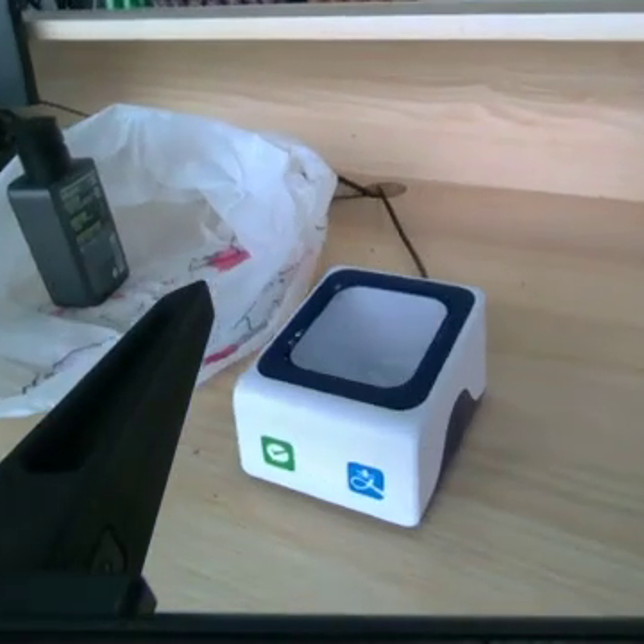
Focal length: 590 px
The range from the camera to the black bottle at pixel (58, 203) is 0.426 m.
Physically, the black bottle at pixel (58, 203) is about 0.140 m in length.
